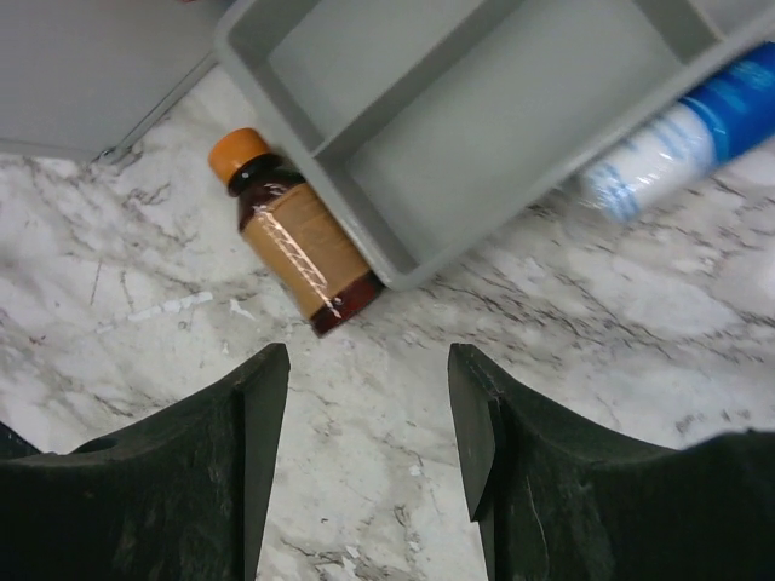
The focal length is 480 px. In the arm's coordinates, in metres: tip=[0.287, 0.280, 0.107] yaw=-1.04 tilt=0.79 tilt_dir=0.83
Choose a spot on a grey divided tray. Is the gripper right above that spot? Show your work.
Grey divided tray: at (431, 115)
Going straight down, the gripper lands at: (425, 306)
Error right in the image ≈ 0.003 m
Error up in the image ≈ 0.090 m
Image right, in the arm's axes = (cos(yaw), sin(yaw)) = (cos(-1.04), sin(-1.04)) = (0.506, -0.862)
Image up, in the arm's axes = (-sin(yaw), cos(yaw)) = (0.862, 0.506)
Move = error right * image right + error up * image up = 0.003 * (0.506, -0.862) + 0.090 * (0.862, 0.506) = (0.079, 0.043) m
New position = tip + move = (0.287, 0.280) + (0.079, 0.043) = (0.366, 0.323) m
Distance to move = sqrt(0.079^2 + 0.043^2) = 0.090 m
Lined up (within 0.02 m)? 0.090 >= 0.02, so no
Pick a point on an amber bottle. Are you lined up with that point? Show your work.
Amber bottle: at (286, 224)
Going straight down, the gripper lands at: (425, 306)
Error right in the image ≈ -0.052 m
Error up in the image ≈ 0.040 m
Image right, in the arm's axes = (cos(yaw), sin(yaw)) = (cos(-1.04), sin(-1.04)) = (0.506, -0.862)
Image up, in the arm's axes = (-sin(yaw), cos(yaw)) = (0.862, 0.506)
Move = error right * image right + error up * image up = -0.052 * (0.506, -0.862) + 0.040 * (0.862, 0.506) = (0.008, 0.065) m
New position = tip + move = (0.287, 0.280) + (0.008, 0.065) = (0.295, 0.345) m
Distance to move = sqrt(0.008^2 + 0.065^2) = 0.065 m
Lined up (within 0.02 m)? 0.065 >= 0.02, so no
